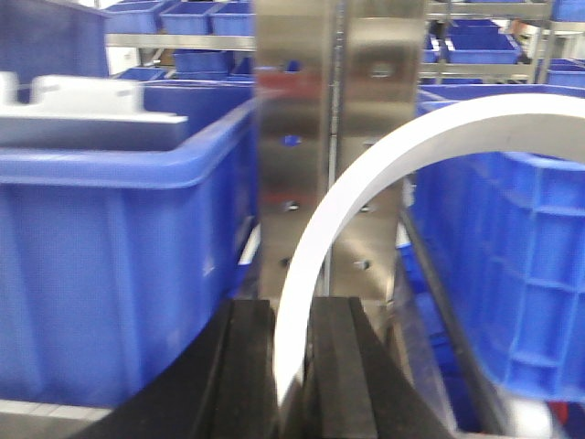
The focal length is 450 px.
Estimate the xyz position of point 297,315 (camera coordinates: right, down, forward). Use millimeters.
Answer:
(3, 25, 99)

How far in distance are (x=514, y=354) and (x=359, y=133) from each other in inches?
7.20

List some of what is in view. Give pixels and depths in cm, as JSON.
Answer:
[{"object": "white curved PVC pipe", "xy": [366, 175], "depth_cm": 10.9}]

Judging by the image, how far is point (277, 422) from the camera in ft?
0.26

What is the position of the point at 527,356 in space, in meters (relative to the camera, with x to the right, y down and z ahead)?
(0.163, 0.105, 0.309)

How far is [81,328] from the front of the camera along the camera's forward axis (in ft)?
0.93

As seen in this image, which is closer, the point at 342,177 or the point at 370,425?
the point at 370,425

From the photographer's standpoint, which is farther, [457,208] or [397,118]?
[457,208]

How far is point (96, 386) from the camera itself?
0.985 feet

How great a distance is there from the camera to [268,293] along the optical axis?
14.08 inches

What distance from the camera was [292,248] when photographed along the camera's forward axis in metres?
0.33

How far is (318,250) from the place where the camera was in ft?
0.36

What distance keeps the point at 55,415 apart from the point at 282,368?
0.872 feet

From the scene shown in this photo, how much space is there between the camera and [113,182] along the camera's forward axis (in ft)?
0.76

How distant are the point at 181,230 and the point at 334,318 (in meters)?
0.18

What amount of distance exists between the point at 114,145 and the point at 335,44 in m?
0.14

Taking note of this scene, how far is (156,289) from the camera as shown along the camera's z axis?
0.27m

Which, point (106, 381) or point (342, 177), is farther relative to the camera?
point (106, 381)
